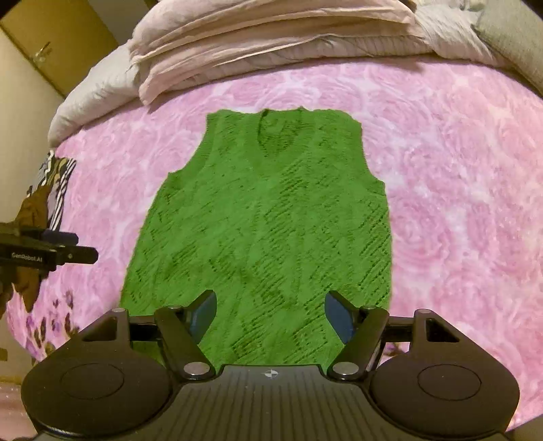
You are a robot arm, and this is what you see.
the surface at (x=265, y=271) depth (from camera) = 34 cm
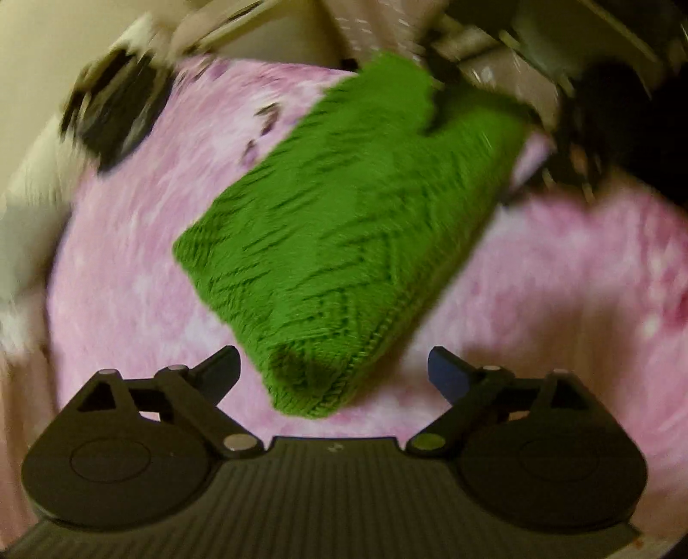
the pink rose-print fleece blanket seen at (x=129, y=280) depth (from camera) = 43 cm
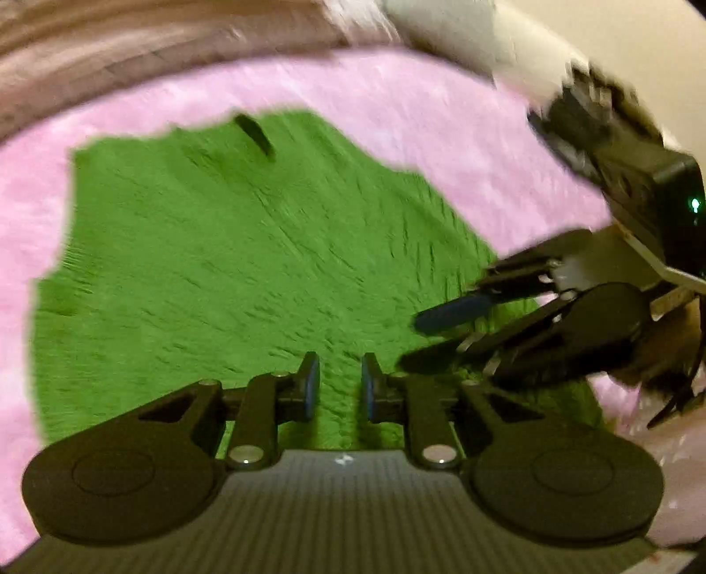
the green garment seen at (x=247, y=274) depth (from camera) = 22 cm
